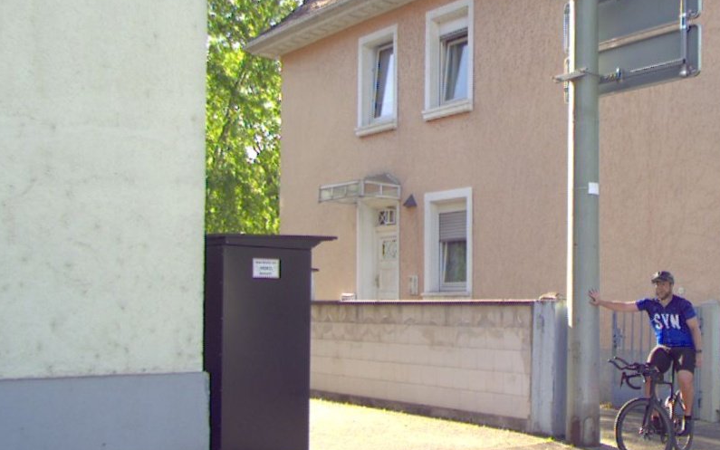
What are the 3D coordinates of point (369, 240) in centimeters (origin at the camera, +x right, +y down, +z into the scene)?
(22, 31, 1868)

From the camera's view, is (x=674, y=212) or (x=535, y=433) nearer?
(x=535, y=433)

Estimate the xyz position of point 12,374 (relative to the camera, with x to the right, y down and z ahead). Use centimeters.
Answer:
(-243, 102, 645)

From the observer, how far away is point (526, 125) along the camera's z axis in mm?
14977

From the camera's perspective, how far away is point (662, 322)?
9.24m

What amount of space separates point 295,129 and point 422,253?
5391mm

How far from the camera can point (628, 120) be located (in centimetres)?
1330

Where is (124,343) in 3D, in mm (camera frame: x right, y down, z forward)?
(-1779, 869, 6914)

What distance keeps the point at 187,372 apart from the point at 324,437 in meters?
2.61

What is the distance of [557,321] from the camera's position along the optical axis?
9692 millimetres

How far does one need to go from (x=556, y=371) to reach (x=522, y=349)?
56cm

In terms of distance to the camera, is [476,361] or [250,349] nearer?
[250,349]

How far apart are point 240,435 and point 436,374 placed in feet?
14.2

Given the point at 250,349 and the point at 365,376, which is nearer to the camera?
the point at 250,349

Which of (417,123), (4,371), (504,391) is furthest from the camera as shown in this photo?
(417,123)

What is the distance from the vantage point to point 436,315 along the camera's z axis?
11.4 m

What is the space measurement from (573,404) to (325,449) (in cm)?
273

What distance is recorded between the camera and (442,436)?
9.31 metres

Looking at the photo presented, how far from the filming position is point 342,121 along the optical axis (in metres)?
19.4

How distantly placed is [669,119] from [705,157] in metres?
0.83

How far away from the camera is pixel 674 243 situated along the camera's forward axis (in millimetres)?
12501

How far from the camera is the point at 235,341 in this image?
294 inches

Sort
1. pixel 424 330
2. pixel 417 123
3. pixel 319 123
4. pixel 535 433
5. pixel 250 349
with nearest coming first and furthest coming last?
pixel 250 349 → pixel 535 433 → pixel 424 330 → pixel 417 123 → pixel 319 123
